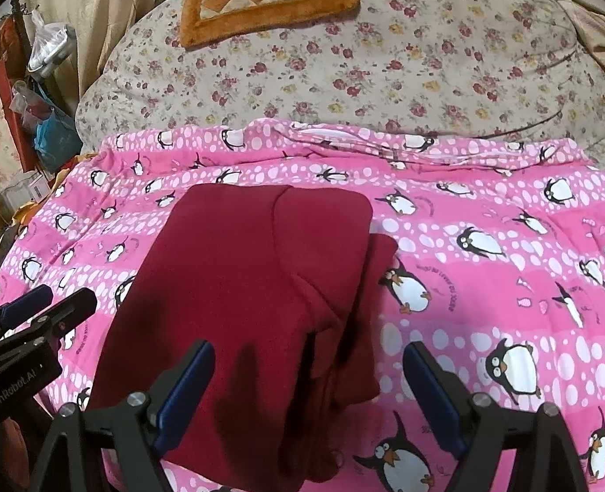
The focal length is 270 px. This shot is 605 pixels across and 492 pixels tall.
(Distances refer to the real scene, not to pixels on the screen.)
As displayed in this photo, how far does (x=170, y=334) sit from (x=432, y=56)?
561mm

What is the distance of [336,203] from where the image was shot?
0.695ft

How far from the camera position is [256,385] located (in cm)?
11.5

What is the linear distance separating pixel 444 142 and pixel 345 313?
1.180 feet

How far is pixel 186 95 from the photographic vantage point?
514mm

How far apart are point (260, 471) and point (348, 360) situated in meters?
0.081

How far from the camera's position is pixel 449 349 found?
6.38 inches

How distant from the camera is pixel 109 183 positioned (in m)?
0.502

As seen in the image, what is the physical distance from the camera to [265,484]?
0.084 metres

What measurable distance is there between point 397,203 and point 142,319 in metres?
0.295

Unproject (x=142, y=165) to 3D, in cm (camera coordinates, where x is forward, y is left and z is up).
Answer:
(53.7, 37.6, 19.8)

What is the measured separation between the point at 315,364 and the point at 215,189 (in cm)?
21.5

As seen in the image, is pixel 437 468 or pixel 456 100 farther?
pixel 456 100

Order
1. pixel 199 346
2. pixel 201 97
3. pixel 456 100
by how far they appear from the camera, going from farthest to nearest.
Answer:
pixel 201 97
pixel 456 100
pixel 199 346

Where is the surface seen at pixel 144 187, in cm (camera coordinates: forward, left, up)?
(51.9, 35.0, 13.8)

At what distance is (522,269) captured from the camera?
0.193 metres

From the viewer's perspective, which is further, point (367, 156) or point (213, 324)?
point (367, 156)

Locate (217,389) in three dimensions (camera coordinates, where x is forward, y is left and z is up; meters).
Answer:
(0.119, 0.044, -0.072)

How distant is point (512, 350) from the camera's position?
0.475 feet

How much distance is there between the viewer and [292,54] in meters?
0.425

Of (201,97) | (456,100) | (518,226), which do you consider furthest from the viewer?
(201,97)

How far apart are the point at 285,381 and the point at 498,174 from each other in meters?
0.420
